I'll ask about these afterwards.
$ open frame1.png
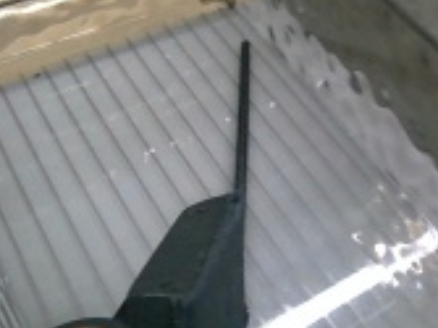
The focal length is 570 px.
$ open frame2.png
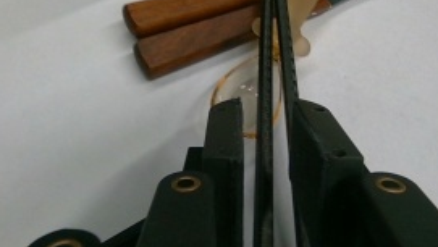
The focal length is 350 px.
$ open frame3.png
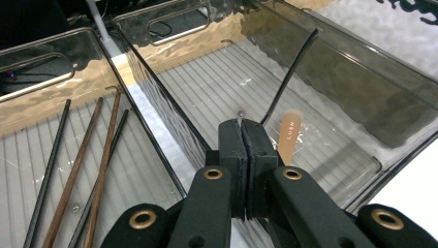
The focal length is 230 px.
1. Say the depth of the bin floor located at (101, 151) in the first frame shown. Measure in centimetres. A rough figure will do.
25 cm
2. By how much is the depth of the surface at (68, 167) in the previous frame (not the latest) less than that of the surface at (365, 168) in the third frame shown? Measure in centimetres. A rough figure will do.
8 cm
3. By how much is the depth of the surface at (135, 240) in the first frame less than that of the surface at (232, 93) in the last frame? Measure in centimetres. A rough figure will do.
4 cm
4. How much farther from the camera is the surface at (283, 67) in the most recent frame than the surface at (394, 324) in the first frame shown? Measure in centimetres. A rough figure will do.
8 cm
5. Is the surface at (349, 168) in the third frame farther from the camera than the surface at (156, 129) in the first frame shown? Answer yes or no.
no
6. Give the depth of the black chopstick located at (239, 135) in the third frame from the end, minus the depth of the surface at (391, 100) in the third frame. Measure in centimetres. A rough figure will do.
6 cm
